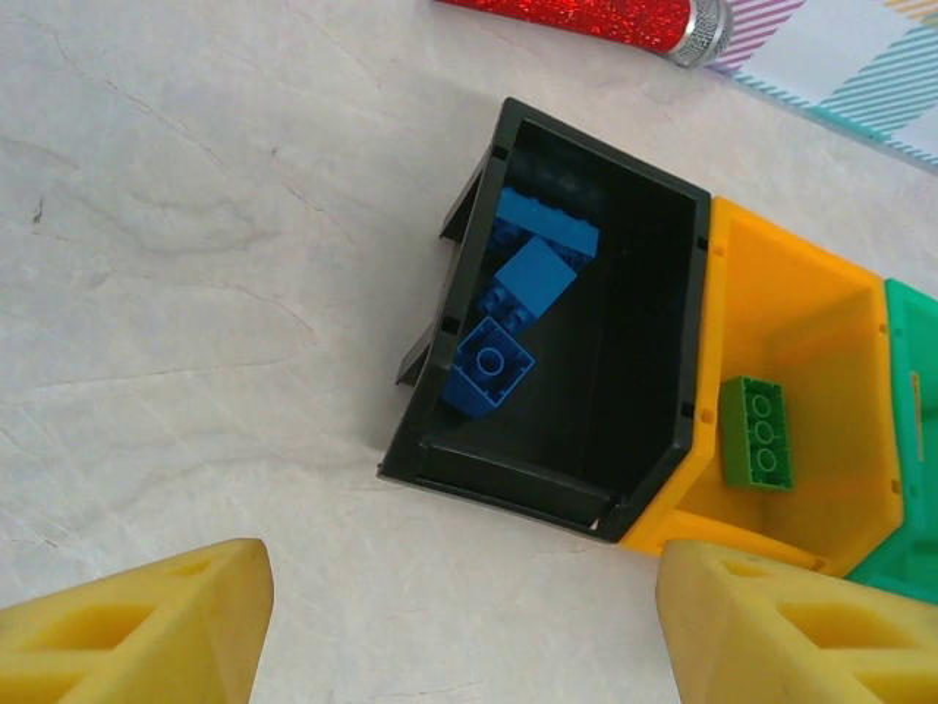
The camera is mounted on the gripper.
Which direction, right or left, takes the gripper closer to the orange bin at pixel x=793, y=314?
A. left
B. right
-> B
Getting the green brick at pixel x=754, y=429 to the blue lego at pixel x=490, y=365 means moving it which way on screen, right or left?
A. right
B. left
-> B
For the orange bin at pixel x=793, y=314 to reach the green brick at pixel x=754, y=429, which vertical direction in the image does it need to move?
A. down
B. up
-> A
